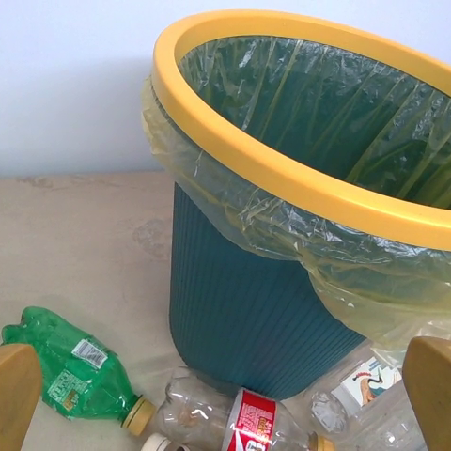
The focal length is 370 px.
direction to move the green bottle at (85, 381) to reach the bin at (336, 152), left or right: right
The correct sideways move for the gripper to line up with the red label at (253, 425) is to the right.
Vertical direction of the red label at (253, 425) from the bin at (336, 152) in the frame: down
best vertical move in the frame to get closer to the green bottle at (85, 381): down
